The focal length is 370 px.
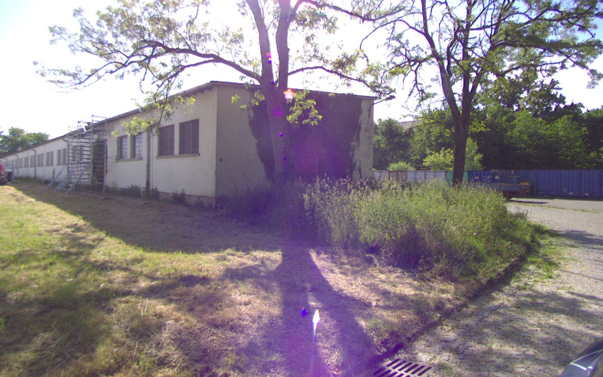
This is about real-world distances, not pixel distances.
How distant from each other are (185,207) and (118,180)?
10.2 m

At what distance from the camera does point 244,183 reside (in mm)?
14284

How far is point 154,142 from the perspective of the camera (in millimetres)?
17355

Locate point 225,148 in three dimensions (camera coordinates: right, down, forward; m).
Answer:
(-2.84, -1.46, 13.66)

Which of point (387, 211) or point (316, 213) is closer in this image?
point (387, 211)

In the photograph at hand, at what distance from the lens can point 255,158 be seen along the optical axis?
14633 mm

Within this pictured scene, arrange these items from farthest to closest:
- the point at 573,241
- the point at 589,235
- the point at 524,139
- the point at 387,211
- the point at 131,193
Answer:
the point at 524,139 > the point at 131,193 > the point at 589,235 > the point at 573,241 > the point at 387,211

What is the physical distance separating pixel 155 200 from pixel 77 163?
1280cm

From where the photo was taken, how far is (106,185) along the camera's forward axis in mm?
22791

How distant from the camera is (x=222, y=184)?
13.6 meters

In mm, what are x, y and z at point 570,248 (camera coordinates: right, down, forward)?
(6397, 1363, 9104)

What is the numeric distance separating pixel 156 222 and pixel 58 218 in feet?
8.65

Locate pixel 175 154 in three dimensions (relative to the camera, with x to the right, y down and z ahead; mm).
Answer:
(-5438, -1397, 15577)

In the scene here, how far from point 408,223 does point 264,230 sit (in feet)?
12.5

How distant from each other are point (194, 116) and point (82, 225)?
6.74 metres

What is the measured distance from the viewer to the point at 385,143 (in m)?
69.0

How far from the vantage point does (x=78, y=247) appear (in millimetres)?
6411

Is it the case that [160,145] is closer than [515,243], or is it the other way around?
[515,243]

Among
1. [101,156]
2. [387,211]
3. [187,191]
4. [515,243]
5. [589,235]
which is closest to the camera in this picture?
[387,211]

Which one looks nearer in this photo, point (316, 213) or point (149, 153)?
point (316, 213)

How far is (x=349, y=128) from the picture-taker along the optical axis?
18349 millimetres

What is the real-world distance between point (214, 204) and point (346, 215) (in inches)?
272

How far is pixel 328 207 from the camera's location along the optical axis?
819 centimetres
